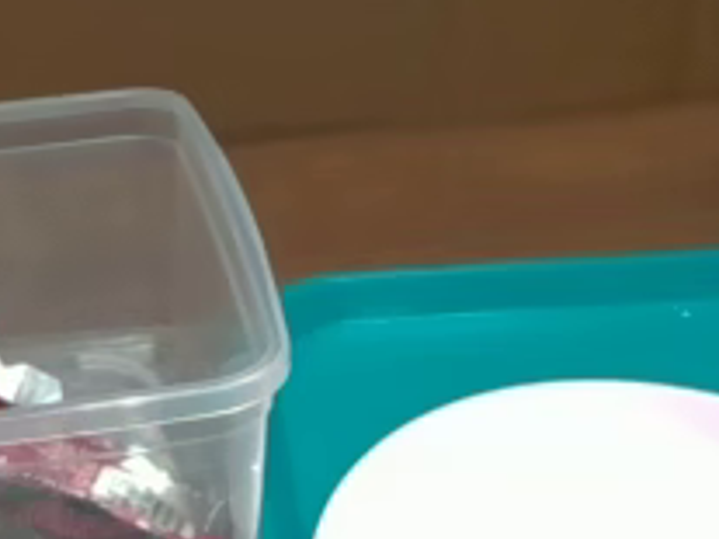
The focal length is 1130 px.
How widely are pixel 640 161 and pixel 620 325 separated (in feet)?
0.563

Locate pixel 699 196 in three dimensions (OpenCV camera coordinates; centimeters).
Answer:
(15.9, -3.5, 56.9)

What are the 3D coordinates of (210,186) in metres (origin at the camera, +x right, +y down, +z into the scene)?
(-0.044, -0.024, 0.328)

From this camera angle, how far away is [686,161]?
604mm

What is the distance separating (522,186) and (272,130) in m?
0.141

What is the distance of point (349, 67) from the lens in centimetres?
61.8

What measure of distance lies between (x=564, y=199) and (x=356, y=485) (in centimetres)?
26.7

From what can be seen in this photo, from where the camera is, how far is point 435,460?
1.164 feet

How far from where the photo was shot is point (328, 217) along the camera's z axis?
21.54 inches

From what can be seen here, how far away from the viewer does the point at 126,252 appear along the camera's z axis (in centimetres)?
41.0

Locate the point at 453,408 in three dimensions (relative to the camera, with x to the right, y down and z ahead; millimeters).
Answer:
(28, 44, 367)

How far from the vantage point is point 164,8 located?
580mm

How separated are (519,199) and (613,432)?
20.7 centimetres

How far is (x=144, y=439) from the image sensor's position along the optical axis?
241 millimetres

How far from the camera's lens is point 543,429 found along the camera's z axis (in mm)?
374

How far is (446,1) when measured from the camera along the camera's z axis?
0.612 metres

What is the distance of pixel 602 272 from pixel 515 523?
0.151 m
